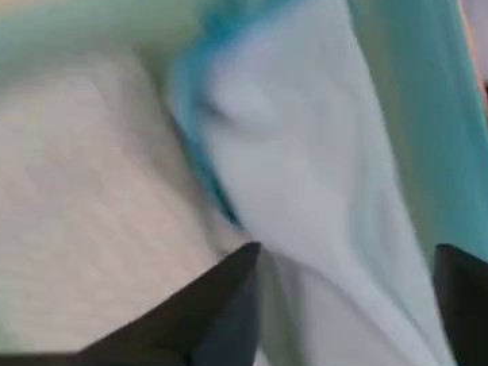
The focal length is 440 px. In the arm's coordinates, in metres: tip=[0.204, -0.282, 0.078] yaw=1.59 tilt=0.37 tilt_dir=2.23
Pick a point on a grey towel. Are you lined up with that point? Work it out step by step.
Grey towel: pixel (35, 237)
Going straight down, the gripper lands at: (296, 234)
Gap right in the picture ≈ -0.082 m
Gap up in the picture ≈ 0.001 m
Picture right, in the arm's axes = (cos(yaw), sin(yaw)) = (cos(1.59), sin(1.59)) = (-0.019, 1.000)
Picture up, in the arm's axes = (-sin(yaw), cos(yaw)) = (-1.000, -0.019)
Move = gap right · picture right + gap up · picture up = -0.082 · (-0.019, 1.000) + 0.001 · (-1.000, -0.019) = (0.001, -0.082) m
Target = tip + move = (0.204, -0.282) + (0.001, -0.082) = (0.205, -0.364) m
Length of the move = √(0.001² + (-0.082)²) = 0.082 m
Lined up (within 0.02 m)? 0.082 ≥ 0.02, so no
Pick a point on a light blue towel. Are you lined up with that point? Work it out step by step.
Light blue towel: pixel (304, 181)
Going straight down, the gripper lands at: (296, 234)
Gap right in the picture ≈ 0.003 m
Gap up in the picture ≈ 0.017 m
Picture right, in the arm's axes = (cos(yaw), sin(yaw)) = (cos(1.59), sin(1.59)) = (-0.019, 1.000)
Picture up, in the arm's axes = (-sin(yaw), cos(yaw)) = (-1.000, -0.019)
Move = gap right · picture right + gap up · picture up = 0.003 · (-0.019, 1.000) + 0.017 · (-1.000, -0.019) = (-0.017, 0.003) m
Target = tip + move = (0.204, -0.282) + (-0.017, 0.003) = (0.187, -0.279) m
Length of the move = √((-0.017)² + 0.003²) = 0.017 m
Lined up (within 0.02 m)? 0.017 < 0.02, so yes
